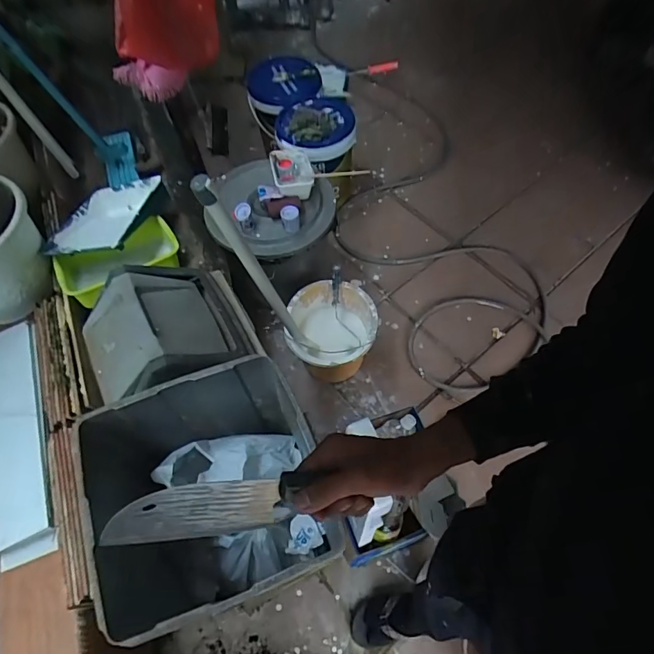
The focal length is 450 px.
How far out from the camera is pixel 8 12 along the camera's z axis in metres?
1.41

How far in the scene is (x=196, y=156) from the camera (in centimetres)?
176.7

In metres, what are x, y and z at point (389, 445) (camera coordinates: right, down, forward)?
(0.062, 0.118, 0.449)

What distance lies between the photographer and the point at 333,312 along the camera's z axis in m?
1.46

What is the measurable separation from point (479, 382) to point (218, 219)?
991mm

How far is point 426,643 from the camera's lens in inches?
45.03

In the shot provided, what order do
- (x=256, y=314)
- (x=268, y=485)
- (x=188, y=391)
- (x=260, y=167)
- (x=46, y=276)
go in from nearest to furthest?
(x=268, y=485)
(x=188, y=391)
(x=46, y=276)
(x=260, y=167)
(x=256, y=314)

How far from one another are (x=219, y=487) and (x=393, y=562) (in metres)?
1.02

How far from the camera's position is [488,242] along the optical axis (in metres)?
1.75

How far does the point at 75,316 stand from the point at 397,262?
3.512 ft

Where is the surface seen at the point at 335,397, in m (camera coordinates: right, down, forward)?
(0.028, 0.230, 1.478)

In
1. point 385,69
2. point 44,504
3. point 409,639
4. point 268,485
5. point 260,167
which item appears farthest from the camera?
point 385,69

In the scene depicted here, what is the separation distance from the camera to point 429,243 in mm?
1705

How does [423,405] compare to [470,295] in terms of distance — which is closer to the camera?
[423,405]

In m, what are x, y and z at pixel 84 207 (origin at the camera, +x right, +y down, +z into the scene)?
(-0.765, -0.376, 1.420)

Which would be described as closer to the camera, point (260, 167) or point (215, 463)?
point (215, 463)

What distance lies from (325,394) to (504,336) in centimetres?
64.0

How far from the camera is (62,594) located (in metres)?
0.94

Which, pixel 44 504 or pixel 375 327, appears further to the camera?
pixel 375 327

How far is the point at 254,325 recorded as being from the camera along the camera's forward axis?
158.5 cm

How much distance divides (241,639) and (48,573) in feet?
1.66

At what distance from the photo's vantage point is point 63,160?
59.39 inches

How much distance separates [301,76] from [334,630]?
5.901ft
